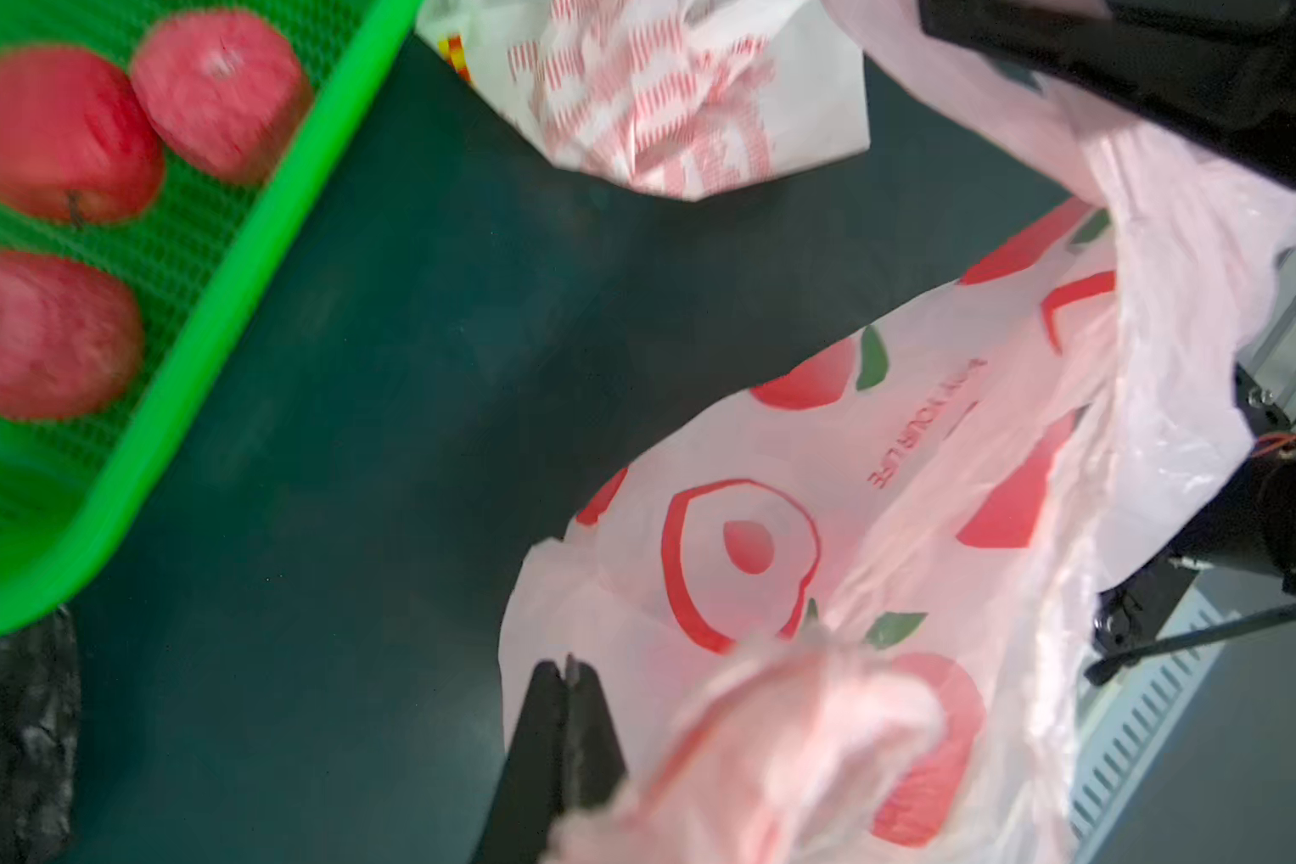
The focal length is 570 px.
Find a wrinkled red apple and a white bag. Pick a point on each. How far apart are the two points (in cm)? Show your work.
Wrinkled red apple: pixel (32, 323), depth ≈ 24.0 cm
White bag: pixel (620, 8), depth ≈ 26.8 cm
Gap in the image plane ≈ 28.9 cm
Depth gap = 26.8 - 24.0 = 2.8 cm
Straight-line distance = √(gap in the image plane² + depth gap²) = √(28.9² + 2.8²) = 29.0 cm
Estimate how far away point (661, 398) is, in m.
0.336
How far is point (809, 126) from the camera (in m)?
0.299
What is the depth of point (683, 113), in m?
0.286
